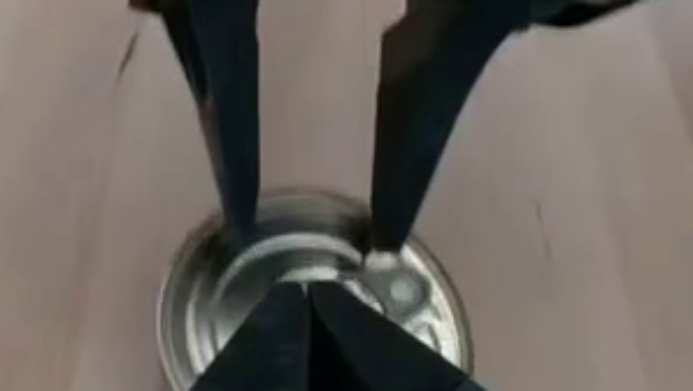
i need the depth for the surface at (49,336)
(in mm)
That's 224 mm.

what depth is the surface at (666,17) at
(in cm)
Its depth is about 39.3 cm.

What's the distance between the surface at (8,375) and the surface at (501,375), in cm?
Around 15.8 cm.

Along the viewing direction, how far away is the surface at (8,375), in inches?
About 8.4 in from the camera.

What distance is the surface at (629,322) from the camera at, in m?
Looks like 0.287 m.

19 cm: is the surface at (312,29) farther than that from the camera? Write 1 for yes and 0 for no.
1

